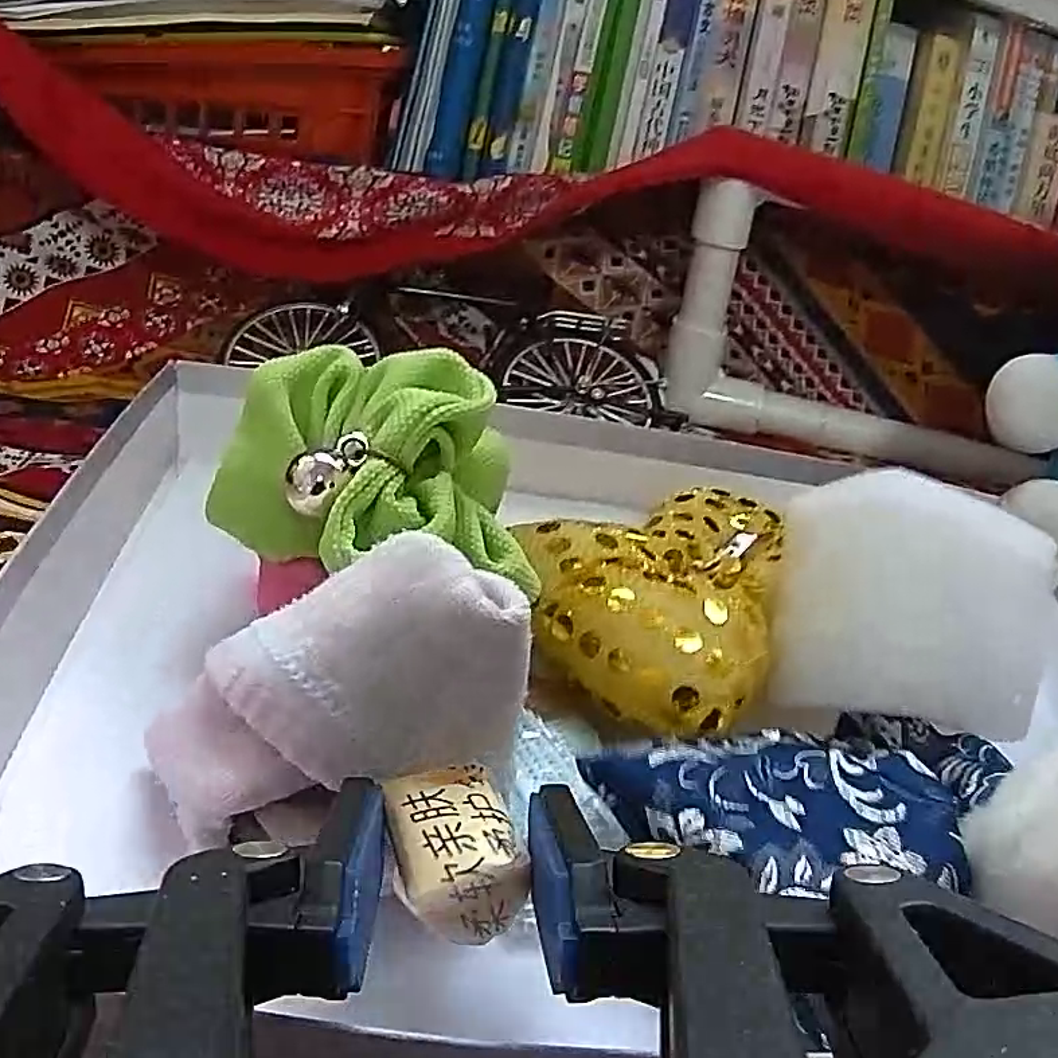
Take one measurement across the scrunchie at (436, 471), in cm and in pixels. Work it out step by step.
True span ≈ 6.5 cm
Edge pixels: (230, 439), (505, 475)
Apparent span = √((505 - 230)² + (475 - 439)²) = 277 px
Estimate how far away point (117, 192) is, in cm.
35.4
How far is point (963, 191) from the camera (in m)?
0.441
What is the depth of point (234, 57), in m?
0.358
